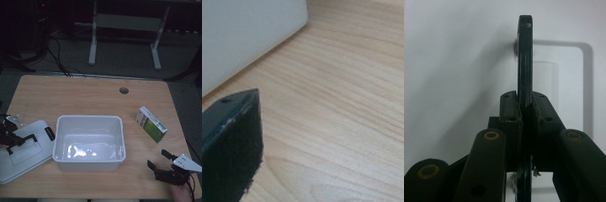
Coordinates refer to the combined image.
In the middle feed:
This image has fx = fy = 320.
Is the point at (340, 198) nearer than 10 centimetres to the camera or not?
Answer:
Nope
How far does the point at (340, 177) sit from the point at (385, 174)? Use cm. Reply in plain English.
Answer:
It's about 2.2 centimetres.
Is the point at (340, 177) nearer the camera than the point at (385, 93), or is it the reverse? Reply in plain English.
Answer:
Going with the point at (340, 177).
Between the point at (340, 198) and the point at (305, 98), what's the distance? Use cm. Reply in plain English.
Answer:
Straight line: 7.5 centimetres.
